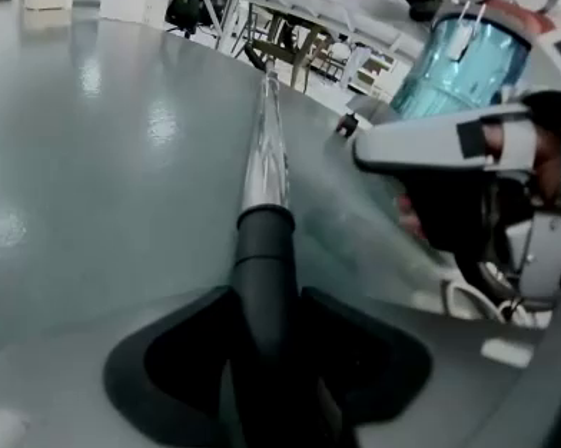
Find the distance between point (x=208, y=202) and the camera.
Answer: About 17.1 cm from the camera.
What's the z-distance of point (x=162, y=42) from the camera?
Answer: 44.6 cm or so.
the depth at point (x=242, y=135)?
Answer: 25.8 cm from the camera.
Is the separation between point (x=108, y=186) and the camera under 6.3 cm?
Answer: No.
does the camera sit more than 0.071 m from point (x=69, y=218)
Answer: Yes.
